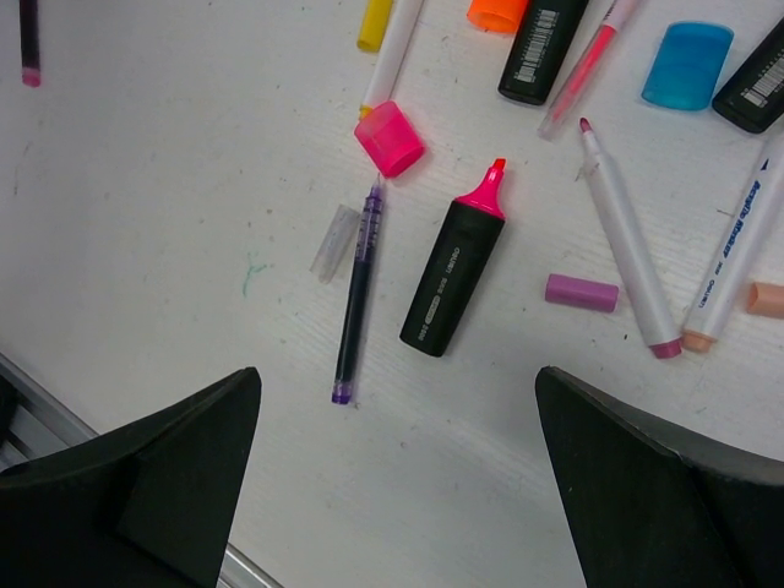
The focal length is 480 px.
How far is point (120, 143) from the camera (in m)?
0.325
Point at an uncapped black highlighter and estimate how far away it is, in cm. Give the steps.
Pixel: (456, 277)
Opposite edges: (422, 352), (500, 158)
Span in pixels = √((500 − 422)² + (352 − 158)²) = 209 px
Real span ≈ 9.9 cm
Distance from the camera = focal length × real span ÷ span in pixels = 480 × 9.9 ÷ 209 = 22.7 cm
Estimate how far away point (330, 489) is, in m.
0.261
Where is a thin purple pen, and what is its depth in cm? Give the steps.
Pixel: (359, 294)
Opposite edges: (340, 404), (377, 184)
Span in pixels = √((377 − 340)² + (404 − 184)²) = 223 px
Real span ≈ 11.6 cm
Distance from the camera = focal length × real span ÷ span in pixels = 480 × 11.6 ÷ 223 = 25.0 cm
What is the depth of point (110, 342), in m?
0.322
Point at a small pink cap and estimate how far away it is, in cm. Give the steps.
Pixel: (582, 292)
Opposite edges: (547, 286), (616, 300)
Span in pixels = √((616 − 547)² + (300 − 286)²) = 70 px
Real span ≈ 3.0 cm
Distance from the camera = focal length × real span ÷ span in pixels = 480 × 3.0 ÷ 70 = 20.6 cm
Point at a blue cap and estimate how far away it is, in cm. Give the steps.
Pixel: (689, 64)
Opposite edges: (656, 53), (718, 76)
Span in pixels = √((718 − 656)² + (76 − 53)²) = 66 px
Real span ≈ 2.7 cm
Distance from the camera = focal length × real span ÷ span in pixels = 480 × 2.7 ÷ 66 = 19.6 cm
